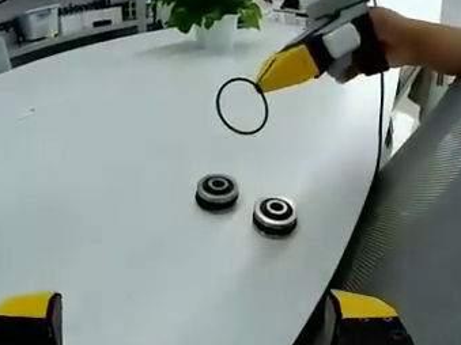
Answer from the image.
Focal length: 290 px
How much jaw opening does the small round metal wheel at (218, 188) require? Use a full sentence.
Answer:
The breadth of the small round metal wheel at (218, 188) is about 4.1 centimeters.
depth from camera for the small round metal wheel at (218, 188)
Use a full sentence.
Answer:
From the viewpoint of this photo, the small round metal wheel at (218, 188) is 28.4 centimeters away.
